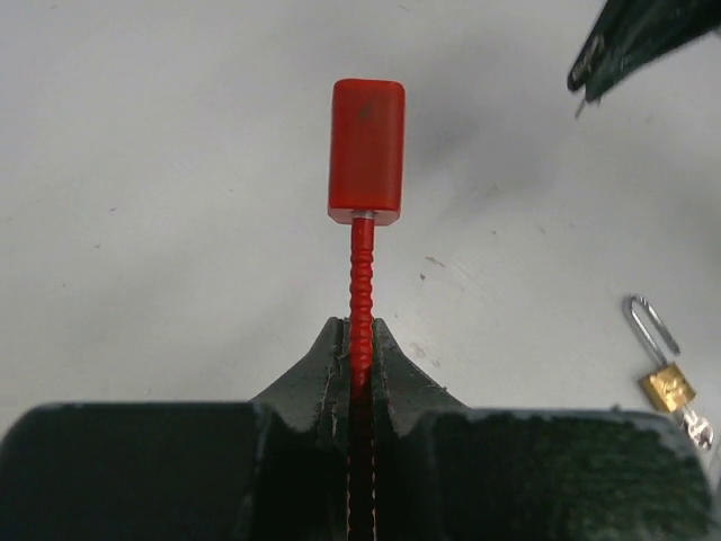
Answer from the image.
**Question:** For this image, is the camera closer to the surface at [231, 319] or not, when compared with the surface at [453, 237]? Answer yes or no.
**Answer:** Yes

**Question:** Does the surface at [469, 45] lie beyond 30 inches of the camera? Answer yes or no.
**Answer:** No

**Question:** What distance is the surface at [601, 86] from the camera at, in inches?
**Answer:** ~8.5 inches

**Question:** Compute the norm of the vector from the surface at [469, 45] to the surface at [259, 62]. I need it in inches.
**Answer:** ~7.9 inches

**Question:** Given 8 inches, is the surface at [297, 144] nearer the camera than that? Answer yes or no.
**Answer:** No

